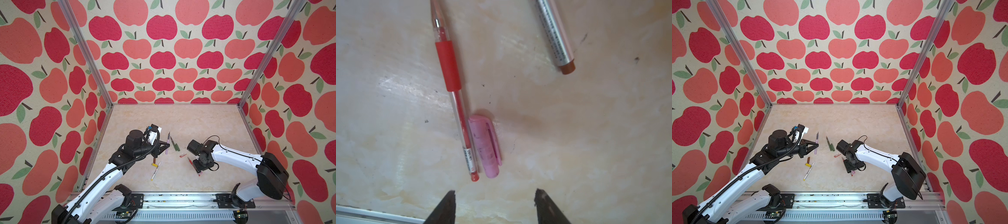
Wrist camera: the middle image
Q: The red pen at (452,82): left or right of the hand?
A: Left
Q: What translation of the gripper, in its own frame, lands the fingertips on the lilac cap at (486,146)?
A: 0.6 cm left, 1.1 cm up, 3.5 cm forward
Q: Along the approach vector, what's the offset from the TCP to the red pen at (452,82)?
A: Around 3.5 cm
Q: wrist camera: gripper needs up or down to point at the red pen at (452,82)?
A: Up
